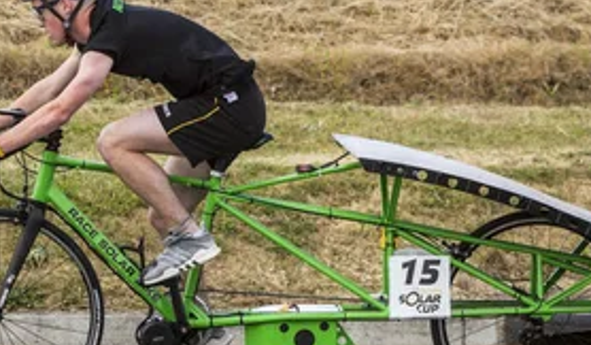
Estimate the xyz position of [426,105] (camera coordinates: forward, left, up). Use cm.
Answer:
(1489, -117, 60)

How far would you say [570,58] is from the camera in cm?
1575

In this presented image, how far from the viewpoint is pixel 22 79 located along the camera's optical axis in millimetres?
15110

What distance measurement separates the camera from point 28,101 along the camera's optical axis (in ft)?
23.0

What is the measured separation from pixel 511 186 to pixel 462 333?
0.67 m

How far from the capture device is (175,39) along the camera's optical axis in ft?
22.3

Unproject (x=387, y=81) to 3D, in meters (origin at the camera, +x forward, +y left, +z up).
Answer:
(15.41, -0.86, 0.84)

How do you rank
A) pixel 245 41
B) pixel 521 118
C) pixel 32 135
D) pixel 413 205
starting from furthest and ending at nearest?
1. pixel 245 41
2. pixel 521 118
3. pixel 413 205
4. pixel 32 135

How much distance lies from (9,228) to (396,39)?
32.7ft

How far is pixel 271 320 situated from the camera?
6813 millimetres

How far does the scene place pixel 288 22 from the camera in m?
17.0

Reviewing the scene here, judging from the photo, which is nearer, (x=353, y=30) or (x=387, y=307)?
(x=387, y=307)

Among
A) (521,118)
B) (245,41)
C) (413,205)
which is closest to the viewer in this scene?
(413,205)

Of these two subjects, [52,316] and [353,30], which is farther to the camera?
[353,30]

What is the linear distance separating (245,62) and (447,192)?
3908mm

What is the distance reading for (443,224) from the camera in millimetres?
10159

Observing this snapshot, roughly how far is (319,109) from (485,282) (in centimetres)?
727

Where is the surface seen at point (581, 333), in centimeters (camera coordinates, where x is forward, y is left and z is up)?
(707, -121, -68)

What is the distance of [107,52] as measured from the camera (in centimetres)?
666

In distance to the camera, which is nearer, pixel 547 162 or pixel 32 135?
pixel 32 135

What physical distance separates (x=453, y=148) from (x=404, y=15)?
201 inches

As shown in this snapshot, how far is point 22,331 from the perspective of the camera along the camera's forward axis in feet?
23.6

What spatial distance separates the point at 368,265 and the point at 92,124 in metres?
4.28
